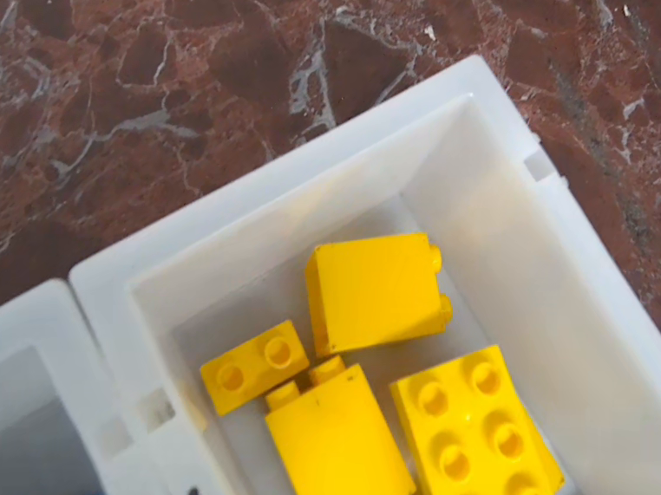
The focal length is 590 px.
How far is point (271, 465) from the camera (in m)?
0.196
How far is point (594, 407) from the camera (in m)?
0.179
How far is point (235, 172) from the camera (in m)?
0.227
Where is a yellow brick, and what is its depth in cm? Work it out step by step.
Pixel: (371, 280)
Opposite edges: (310, 303), (436, 277)
Span in the image = sqrt((436 - 310)^2 + (303 - 277)^2) = 129 px
Physical span ≈ 4.2 cm
Distance = focal length * physical span / span in the image = 590 * 4.2 / 129 = 19.2 cm
